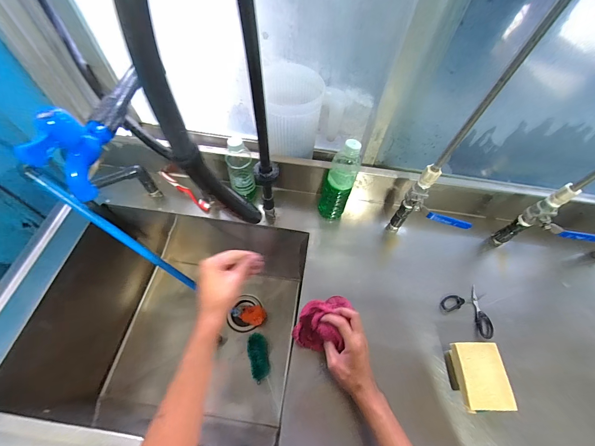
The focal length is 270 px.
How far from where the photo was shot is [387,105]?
0.559 meters

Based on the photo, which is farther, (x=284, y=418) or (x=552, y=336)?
(x=552, y=336)

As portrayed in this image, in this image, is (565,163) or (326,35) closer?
(326,35)

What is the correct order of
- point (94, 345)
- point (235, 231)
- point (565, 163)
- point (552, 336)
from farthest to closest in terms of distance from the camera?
point (235, 231) > point (94, 345) > point (565, 163) > point (552, 336)

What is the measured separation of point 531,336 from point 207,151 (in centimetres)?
83.2

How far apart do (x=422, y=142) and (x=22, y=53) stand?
87.0 cm

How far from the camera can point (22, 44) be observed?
21.14 inches

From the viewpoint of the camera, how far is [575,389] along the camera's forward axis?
20.11 inches

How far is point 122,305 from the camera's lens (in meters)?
0.828

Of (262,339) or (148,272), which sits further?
(148,272)

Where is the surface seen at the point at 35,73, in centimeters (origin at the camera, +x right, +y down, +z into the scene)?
(-55.7, -31.8, 57.1)

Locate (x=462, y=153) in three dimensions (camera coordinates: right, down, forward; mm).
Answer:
(399, -168, 648)

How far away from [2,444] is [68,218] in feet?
1.368

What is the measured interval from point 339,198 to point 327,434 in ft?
1.469

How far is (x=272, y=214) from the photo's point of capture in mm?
675

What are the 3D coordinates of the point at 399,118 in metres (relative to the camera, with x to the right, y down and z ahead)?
(0.227, -0.233, 0.600)

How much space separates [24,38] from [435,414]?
1061 mm

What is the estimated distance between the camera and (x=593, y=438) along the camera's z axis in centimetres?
46.8

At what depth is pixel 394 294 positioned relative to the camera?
58.7 cm

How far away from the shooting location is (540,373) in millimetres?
522

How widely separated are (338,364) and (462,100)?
1.800ft

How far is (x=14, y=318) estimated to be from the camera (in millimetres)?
516

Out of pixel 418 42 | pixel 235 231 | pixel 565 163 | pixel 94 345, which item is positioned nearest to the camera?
pixel 418 42
